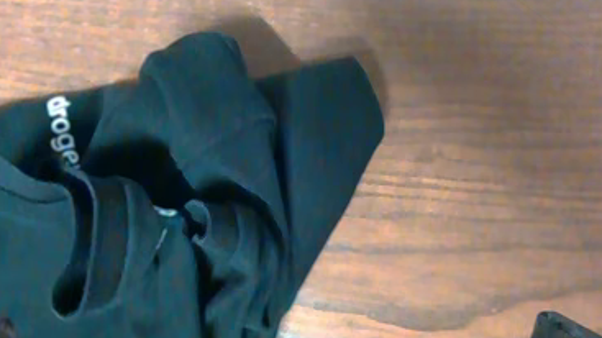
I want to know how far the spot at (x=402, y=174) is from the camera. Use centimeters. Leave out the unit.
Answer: 27.8
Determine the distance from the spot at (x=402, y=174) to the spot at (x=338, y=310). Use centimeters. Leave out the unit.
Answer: 7.6
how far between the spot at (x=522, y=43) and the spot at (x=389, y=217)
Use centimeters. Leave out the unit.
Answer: 11.6
